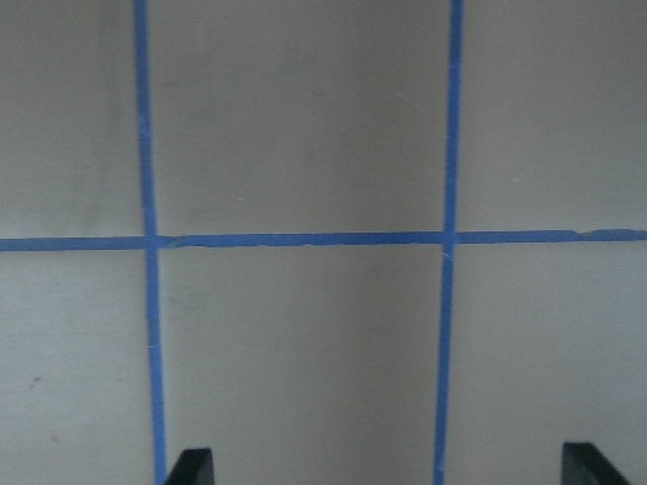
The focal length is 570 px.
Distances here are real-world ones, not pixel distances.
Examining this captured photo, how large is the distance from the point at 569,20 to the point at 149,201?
35.9cm

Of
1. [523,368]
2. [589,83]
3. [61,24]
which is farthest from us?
[523,368]

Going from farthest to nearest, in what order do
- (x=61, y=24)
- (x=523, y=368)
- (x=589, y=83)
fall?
1. (x=523, y=368)
2. (x=589, y=83)
3. (x=61, y=24)

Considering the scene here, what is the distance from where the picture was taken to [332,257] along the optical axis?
465 mm

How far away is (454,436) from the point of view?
19.45 inches

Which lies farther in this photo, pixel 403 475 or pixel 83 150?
pixel 403 475

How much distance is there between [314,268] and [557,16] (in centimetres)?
27.7

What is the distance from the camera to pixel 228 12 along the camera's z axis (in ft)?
1.421

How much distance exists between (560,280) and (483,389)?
4.50 inches

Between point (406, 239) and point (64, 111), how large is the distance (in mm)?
280

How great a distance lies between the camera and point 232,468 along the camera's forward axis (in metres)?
0.487

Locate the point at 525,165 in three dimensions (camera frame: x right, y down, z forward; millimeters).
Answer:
(164, -63, 463)

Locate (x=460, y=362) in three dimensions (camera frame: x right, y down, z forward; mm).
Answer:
(117, 103, 484)

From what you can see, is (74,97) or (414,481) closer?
(74,97)

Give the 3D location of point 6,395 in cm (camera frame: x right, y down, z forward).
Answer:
(-25.5, 12.4, 46.6)

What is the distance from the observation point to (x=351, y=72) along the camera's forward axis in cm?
44.5

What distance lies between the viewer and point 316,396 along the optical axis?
1.579 ft

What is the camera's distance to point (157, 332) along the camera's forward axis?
18.33 inches

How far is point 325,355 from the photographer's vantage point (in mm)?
477

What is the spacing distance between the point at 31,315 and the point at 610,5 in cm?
51.9

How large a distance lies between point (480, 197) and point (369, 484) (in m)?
0.265

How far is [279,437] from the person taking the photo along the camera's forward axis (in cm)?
48.5

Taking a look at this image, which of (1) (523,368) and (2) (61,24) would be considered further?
(1) (523,368)
